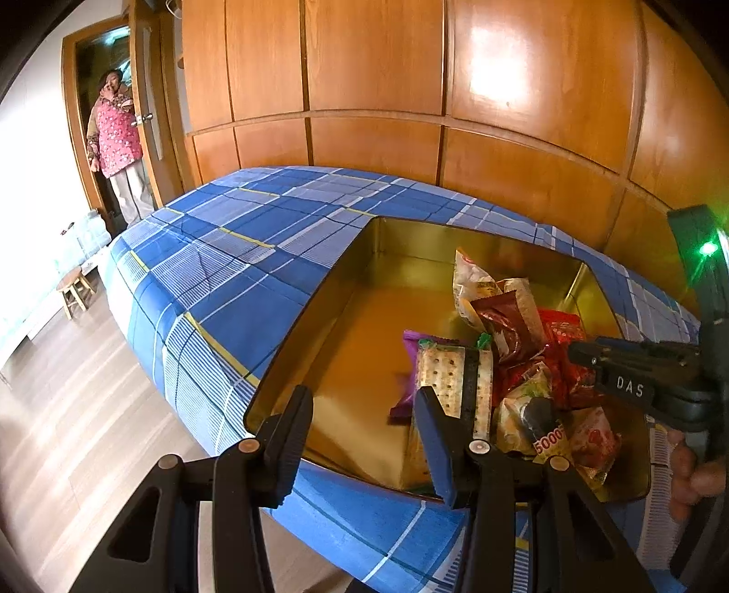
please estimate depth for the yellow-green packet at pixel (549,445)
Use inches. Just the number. 5.2
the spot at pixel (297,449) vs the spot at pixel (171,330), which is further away spot at pixel (171,330)
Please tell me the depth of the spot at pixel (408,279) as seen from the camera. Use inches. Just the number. 12.3
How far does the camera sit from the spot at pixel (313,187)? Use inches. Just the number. 21.7
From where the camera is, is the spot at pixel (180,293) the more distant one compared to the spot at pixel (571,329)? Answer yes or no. Yes
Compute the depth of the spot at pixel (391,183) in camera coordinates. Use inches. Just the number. 21.7
